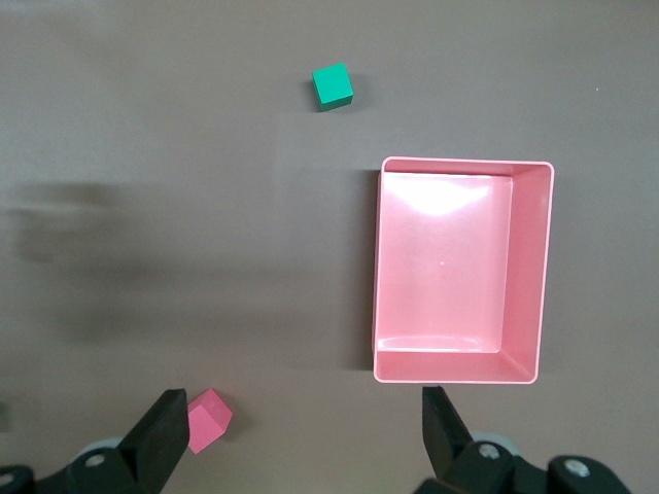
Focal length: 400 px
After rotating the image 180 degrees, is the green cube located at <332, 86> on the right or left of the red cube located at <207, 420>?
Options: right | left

left

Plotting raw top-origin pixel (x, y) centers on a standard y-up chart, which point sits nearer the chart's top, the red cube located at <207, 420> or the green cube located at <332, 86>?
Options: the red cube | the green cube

the red cube

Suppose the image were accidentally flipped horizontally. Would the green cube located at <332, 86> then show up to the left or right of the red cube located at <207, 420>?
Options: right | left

left

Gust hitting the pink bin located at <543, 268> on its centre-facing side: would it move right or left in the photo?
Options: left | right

right

